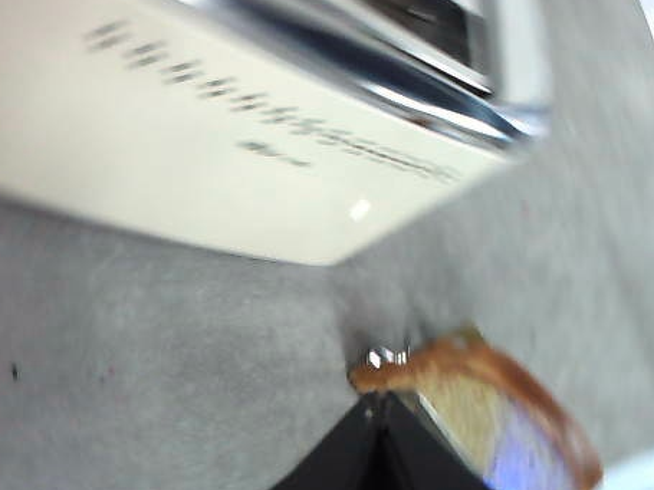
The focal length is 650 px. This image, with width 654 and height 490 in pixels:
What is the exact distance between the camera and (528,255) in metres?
0.579

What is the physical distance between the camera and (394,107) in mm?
253

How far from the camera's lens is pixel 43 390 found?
311 millimetres

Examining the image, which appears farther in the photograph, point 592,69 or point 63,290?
point 592,69

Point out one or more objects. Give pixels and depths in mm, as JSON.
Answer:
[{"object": "toaster", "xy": [196, 121], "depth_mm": 257}, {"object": "bread", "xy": [503, 417], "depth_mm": 394}]

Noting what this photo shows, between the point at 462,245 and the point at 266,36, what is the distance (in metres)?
0.342

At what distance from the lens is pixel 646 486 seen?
556 mm

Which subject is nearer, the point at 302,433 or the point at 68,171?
the point at 68,171

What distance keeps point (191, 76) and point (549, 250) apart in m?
0.452

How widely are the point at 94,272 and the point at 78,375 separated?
0.178ft

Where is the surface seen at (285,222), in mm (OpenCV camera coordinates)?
(-21, -12, 341)

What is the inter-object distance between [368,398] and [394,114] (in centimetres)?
15.6

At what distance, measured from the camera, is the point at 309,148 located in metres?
0.276

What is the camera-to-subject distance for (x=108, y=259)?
0.353m

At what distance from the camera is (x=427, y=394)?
15.78 inches

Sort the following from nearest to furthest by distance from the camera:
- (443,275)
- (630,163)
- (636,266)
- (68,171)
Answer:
(68,171), (443,275), (636,266), (630,163)

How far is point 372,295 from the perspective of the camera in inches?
17.77

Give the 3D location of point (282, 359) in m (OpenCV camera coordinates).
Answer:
(-0.027, 0.069, 0.390)
